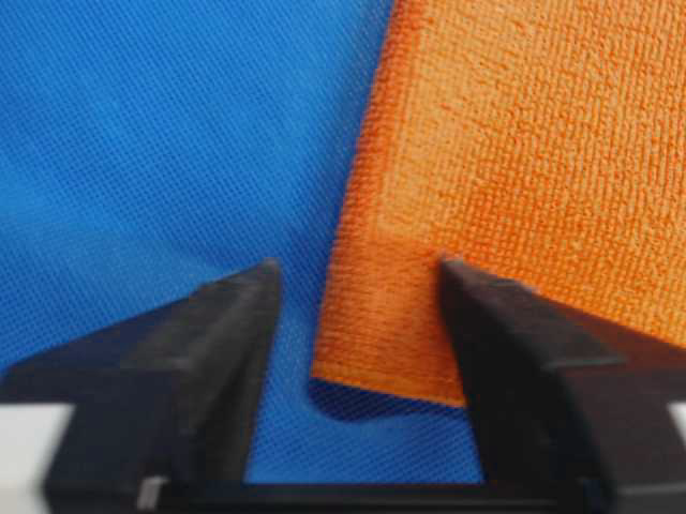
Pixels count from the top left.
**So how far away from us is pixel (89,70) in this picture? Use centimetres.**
16.8 cm

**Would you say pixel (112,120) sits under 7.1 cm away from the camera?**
Nope

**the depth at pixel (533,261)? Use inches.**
6.5 in

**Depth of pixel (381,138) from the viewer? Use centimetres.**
16.2 cm

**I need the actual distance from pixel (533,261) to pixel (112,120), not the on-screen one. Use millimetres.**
108 mm

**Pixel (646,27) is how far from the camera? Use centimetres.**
17.1 cm

